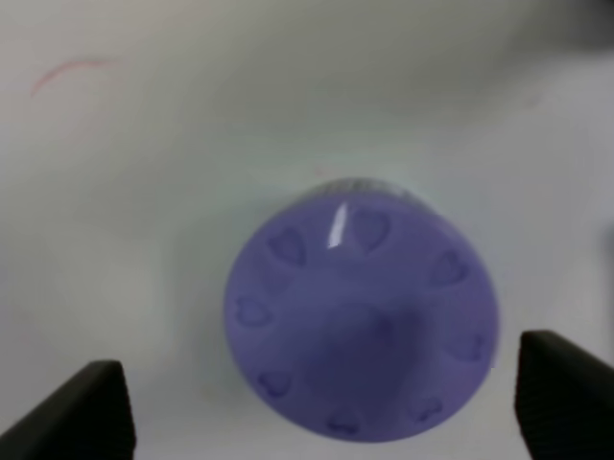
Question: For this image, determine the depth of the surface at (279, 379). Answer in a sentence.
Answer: The distance from the camera to the surface at (279, 379) comes out to 16.5cm.

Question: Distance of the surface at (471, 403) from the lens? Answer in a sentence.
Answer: The camera is separated from the surface at (471, 403) by 22.2cm.

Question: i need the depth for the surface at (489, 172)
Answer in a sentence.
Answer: The surface at (489, 172) lies at roughly 19.8cm from the camera.

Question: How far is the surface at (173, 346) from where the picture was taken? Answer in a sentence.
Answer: Looking through the camera, the surface at (173, 346) is about 23.2cm away.

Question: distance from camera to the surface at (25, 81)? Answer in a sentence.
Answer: The estimated depth of the surface at (25, 81) from the camera is 20.9cm.

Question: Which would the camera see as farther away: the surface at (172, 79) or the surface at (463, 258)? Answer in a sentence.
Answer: Of the two, the surface at (172, 79) and the surface at (463, 258), the farther is the surface at (172, 79).

